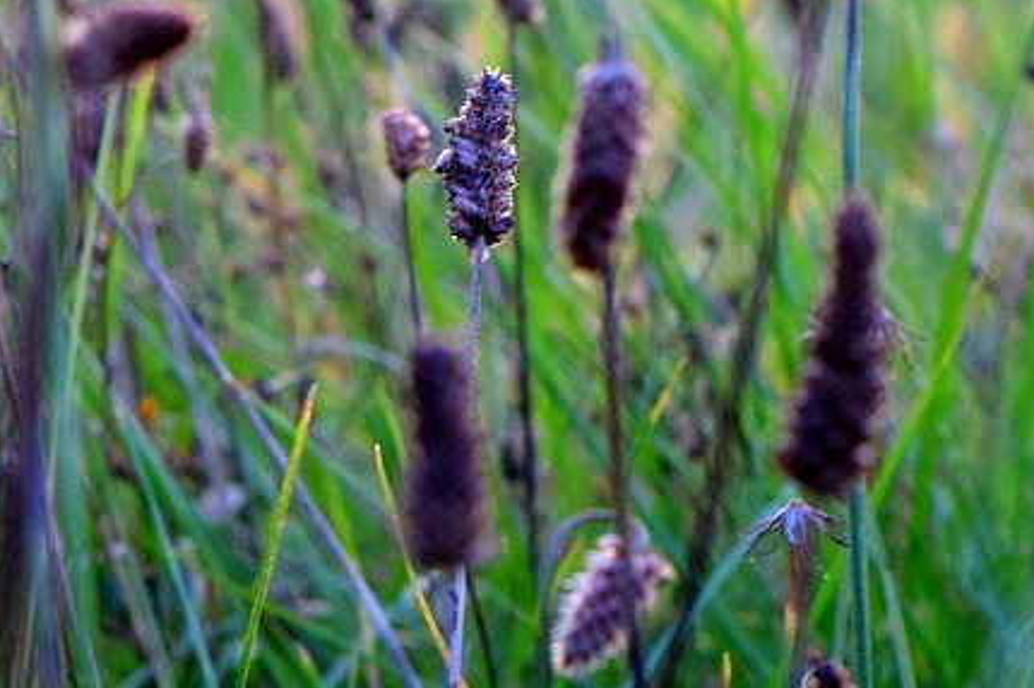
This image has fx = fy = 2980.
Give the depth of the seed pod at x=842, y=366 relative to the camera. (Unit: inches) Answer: 11.7 in
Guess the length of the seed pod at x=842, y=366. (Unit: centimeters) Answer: 3.0 cm
